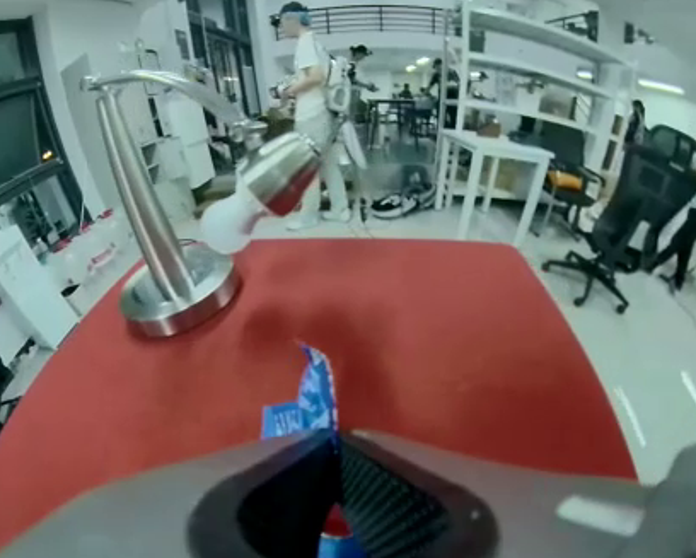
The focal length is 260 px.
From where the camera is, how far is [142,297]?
0.240m

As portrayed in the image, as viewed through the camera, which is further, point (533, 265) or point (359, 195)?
point (359, 195)

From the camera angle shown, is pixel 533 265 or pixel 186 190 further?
pixel 186 190

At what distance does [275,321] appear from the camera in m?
0.245

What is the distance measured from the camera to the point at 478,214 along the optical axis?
2.418 metres

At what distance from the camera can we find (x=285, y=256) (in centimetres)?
34.3

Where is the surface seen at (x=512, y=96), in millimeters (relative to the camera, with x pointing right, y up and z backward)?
(1728, 1924, -2173)

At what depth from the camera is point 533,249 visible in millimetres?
1890

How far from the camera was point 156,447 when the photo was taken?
0.137 metres

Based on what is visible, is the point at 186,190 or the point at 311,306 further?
the point at 186,190

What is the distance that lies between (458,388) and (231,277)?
0.254m

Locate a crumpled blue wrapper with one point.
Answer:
[313,396]

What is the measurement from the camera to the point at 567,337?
0.216 meters

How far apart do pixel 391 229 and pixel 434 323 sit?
1.977 m

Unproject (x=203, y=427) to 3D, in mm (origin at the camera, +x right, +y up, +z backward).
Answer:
(-107, -110, -155)

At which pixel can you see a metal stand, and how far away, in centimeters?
[140,202], 20.3 centimeters

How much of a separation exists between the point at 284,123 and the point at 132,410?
7.018m

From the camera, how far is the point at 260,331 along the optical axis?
23.4 centimetres

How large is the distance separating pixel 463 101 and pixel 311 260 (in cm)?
248.5
